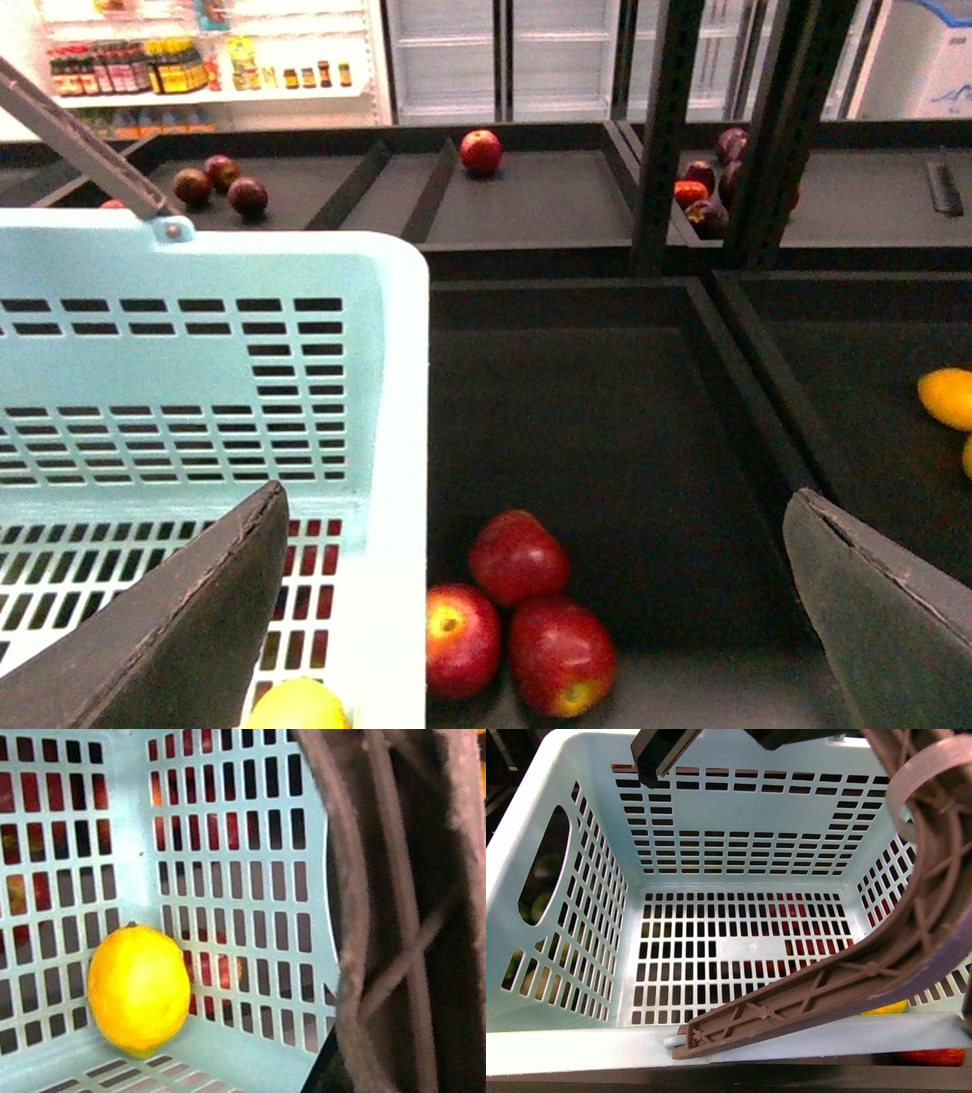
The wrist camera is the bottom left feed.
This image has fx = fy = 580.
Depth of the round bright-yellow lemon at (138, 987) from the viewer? 27.0 centimetres
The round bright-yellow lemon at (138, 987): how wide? 5.9 centimetres
